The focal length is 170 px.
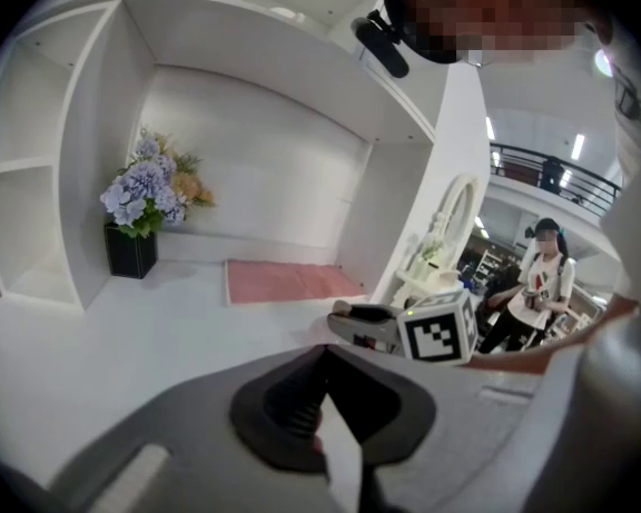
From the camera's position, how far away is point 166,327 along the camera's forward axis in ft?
0.67

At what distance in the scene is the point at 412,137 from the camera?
0.38 m

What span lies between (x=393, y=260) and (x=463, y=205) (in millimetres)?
1319

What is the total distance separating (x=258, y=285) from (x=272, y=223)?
20.4cm

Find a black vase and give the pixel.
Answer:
(131,252)

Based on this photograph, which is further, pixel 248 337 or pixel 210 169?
pixel 210 169

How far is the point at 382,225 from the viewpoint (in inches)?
19.51

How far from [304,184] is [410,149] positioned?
334 millimetres

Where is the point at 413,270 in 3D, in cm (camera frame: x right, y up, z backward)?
(57.8, -8.7, -96.8)

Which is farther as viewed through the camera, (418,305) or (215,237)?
(215,237)

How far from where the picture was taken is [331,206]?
0.58 metres

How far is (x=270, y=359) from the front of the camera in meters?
0.08

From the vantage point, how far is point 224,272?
1.350 ft

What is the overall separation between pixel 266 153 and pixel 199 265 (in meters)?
0.36

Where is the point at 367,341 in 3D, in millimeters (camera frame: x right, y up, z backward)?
(63, -111, -202)

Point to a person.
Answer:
(541,280)

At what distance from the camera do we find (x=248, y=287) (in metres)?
0.37

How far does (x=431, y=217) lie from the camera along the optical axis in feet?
3.13
